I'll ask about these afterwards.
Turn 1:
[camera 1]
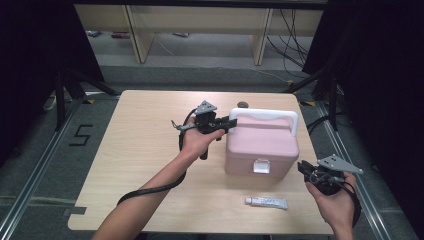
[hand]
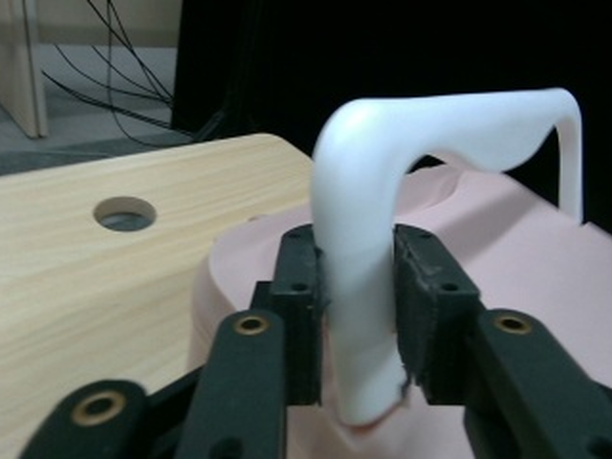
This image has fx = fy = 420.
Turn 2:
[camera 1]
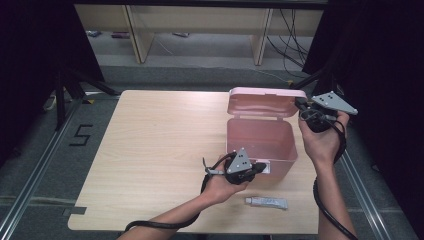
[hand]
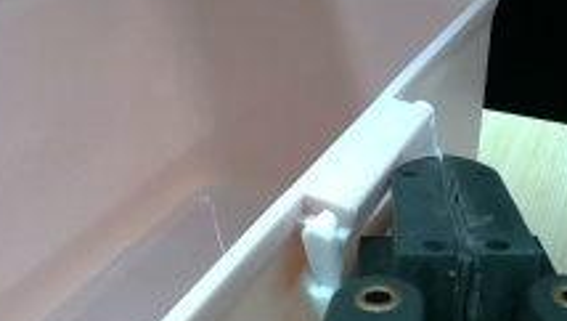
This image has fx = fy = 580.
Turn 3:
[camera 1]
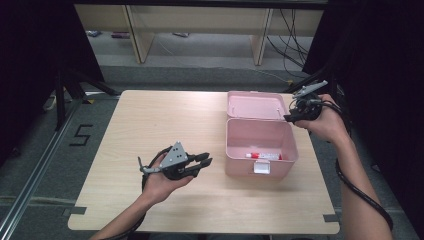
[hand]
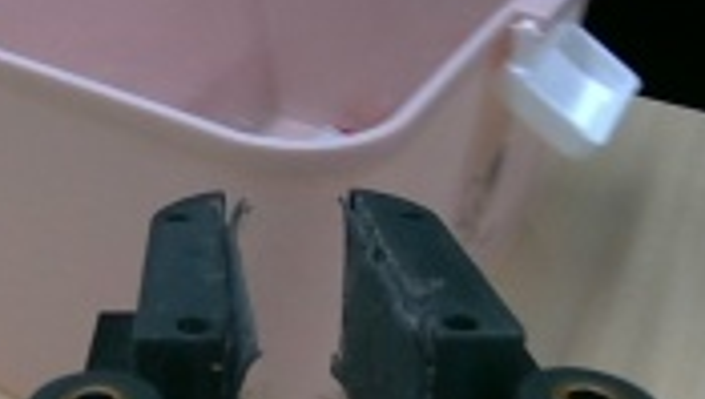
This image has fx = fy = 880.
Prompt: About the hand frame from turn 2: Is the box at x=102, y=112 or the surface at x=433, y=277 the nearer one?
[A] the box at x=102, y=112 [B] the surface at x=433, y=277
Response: [B]

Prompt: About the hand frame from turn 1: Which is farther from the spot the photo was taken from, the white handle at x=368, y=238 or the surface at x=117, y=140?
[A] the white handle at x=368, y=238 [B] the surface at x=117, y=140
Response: [B]

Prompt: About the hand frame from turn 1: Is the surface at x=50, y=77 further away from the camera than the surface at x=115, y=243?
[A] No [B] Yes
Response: [B]

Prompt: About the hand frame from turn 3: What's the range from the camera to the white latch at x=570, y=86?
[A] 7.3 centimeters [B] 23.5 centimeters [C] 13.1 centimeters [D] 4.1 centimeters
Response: [B]

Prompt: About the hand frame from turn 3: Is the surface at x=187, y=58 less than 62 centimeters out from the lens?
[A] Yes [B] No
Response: [A]

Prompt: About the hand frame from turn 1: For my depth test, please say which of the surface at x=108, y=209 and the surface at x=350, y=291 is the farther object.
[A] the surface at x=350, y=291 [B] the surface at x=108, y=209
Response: [B]

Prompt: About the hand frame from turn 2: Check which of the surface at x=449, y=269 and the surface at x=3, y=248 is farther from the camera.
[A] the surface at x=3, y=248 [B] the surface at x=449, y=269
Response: [A]

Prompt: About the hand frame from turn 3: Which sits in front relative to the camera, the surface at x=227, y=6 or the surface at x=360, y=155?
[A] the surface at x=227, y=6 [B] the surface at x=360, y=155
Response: [B]

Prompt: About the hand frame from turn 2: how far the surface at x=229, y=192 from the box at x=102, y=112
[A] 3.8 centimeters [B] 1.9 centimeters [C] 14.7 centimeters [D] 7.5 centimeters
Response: [D]

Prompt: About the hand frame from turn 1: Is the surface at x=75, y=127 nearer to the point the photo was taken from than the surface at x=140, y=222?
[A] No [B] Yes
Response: [A]

